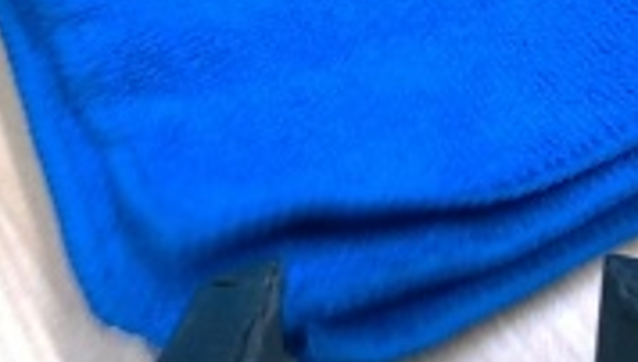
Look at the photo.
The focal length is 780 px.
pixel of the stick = Not visible.
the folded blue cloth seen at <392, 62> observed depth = 16.4 cm.
